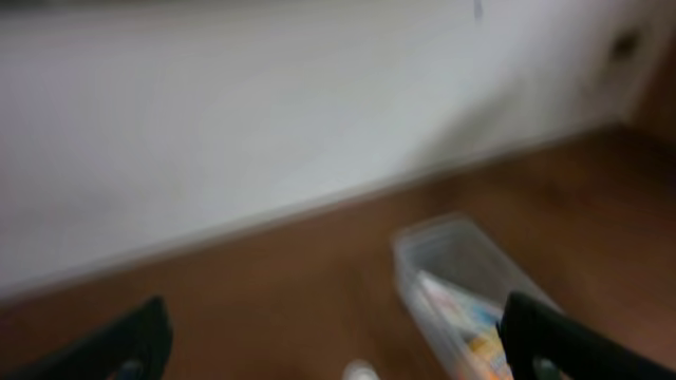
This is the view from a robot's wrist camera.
What is the distance between the camera and the spot at pixel 432,205?
Relative to the camera, the spot at pixel 432,205 sits at a depth of 27.4 in.

How far does the camera sit from the spot at pixel 557,25?
The z-distance from the camera to the spot at pixel 557,25 is 25.5 in.

Need depth of the spot at pixel 626,274 from the camera.
From the viewpoint of this photo, the spot at pixel 626,274 is 21.5 in away.

What's the distance from my viewpoint to the spot at pixel 139,124?
The distance from the camera to the spot at pixel 139,124 comes out to 18.9 in.

Need to know how much deeper the spot at pixel 623,215 is than the spot at pixel 70,319.
How much farther the spot at pixel 623,215 is than the spot at pixel 70,319 from the camera: 4.6 in.

Not the pixel distance, the real one: how far is the spot at pixel 70,319 from the spot at pixel 432,205?
The vector from the spot at pixel 70,319 to the spot at pixel 432,205 has a length of 25.8 in.

Estimate depth: the spot at pixel 447,296.
The distance from the camera to the spot at pixel 447,296 is 19.6 in.

